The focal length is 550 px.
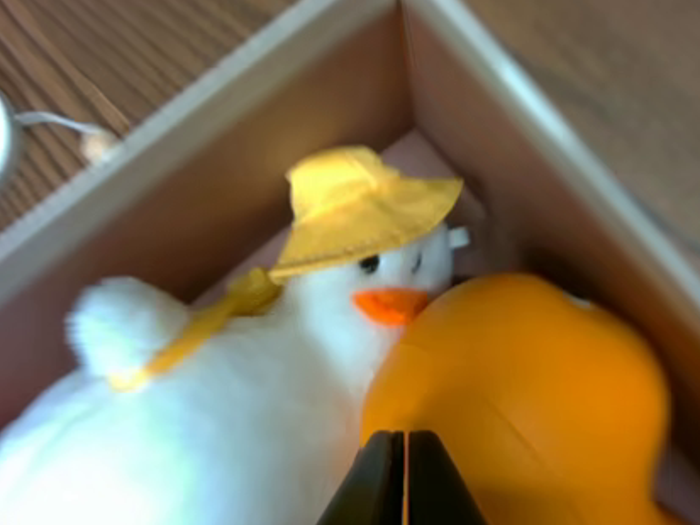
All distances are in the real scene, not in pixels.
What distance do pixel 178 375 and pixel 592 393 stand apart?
0.08 m

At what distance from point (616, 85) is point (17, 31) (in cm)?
20.8

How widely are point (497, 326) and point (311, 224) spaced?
5.1cm

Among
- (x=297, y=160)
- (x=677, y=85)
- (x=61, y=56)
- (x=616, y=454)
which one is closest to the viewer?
(x=616, y=454)

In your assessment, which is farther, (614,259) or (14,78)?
(14,78)

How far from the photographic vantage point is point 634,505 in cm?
9.9

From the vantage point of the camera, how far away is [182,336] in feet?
0.40

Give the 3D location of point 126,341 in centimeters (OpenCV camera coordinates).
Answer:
(-4.5, 1.6, 11.6)

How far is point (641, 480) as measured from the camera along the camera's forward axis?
0.10 meters

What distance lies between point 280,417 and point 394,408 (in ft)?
0.08

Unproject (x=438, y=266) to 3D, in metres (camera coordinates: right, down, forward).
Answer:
(0.023, 0.001, 0.141)

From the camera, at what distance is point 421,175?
17.4 cm

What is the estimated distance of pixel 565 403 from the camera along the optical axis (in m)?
0.10

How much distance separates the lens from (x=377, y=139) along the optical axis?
161 millimetres

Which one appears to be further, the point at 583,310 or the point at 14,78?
the point at 14,78

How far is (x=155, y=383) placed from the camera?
0.12 meters

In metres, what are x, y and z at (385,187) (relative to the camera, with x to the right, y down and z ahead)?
(0.009, -0.019, 0.136)

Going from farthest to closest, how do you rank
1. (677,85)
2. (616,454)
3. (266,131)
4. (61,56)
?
1. (61,56)
2. (677,85)
3. (266,131)
4. (616,454)

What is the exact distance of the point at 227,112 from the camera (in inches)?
4.13

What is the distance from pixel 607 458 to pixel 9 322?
0.409ft

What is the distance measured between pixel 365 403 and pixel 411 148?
3.45 inches

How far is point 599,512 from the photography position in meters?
0.10
